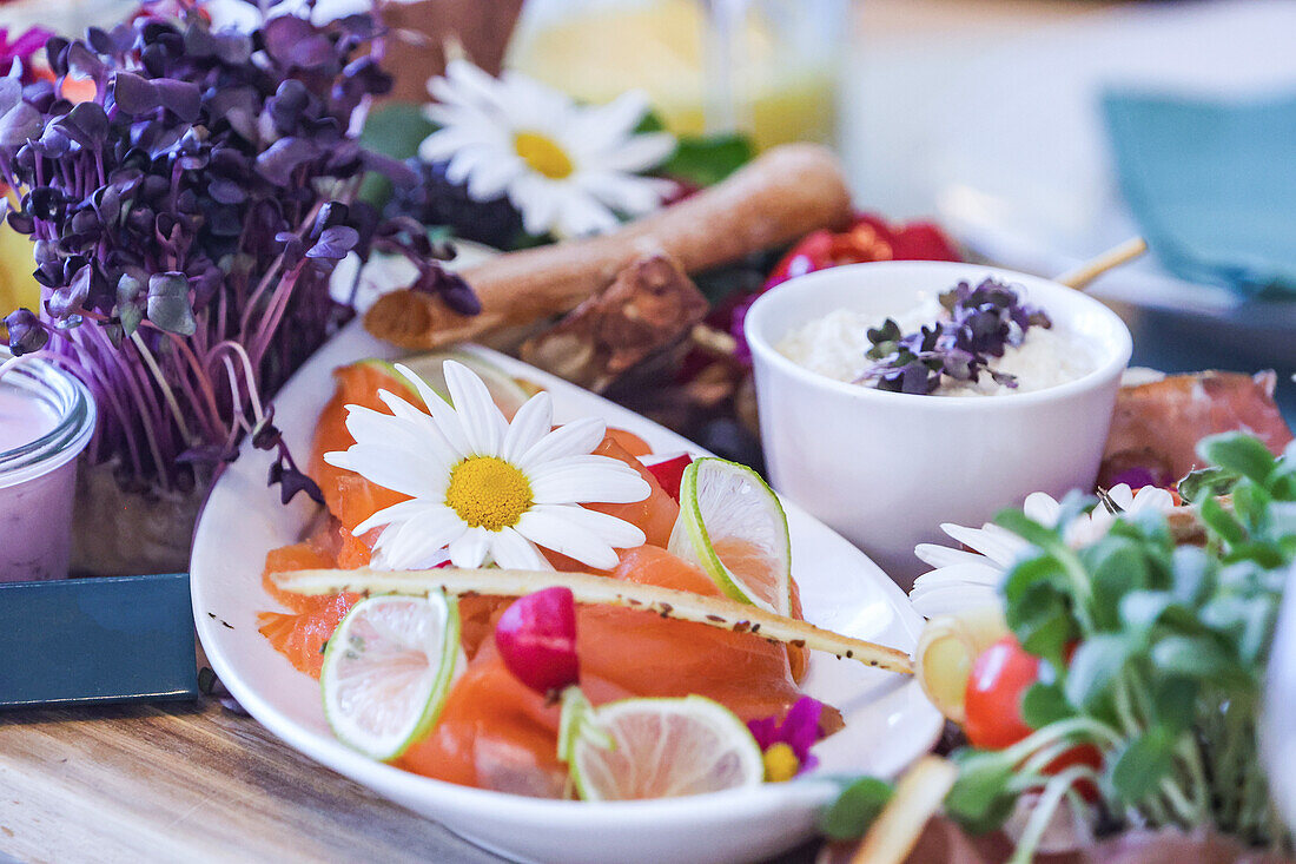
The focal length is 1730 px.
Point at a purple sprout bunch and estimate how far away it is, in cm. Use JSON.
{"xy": [953, 340], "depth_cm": 46.3}
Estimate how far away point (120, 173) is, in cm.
43.8
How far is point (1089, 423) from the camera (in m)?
0.456
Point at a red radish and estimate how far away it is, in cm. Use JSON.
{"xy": [541, 640], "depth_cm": 36.7}
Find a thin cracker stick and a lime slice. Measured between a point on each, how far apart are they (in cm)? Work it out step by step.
Thin cracker stick: at (603, 598), depth ≈ 38.5 cm
Lime slice: at (659, 750), depth ≈ 37.1 cm
Gap in the image plane ≈ 3.4 cm
Depth gap = 38.5 − 37.1 = 1.4 cm
Distance = √(gap in the image plane² + depth gap²) = √(3.4² + 1.4²) = 3.7 cm
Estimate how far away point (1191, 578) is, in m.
0.333
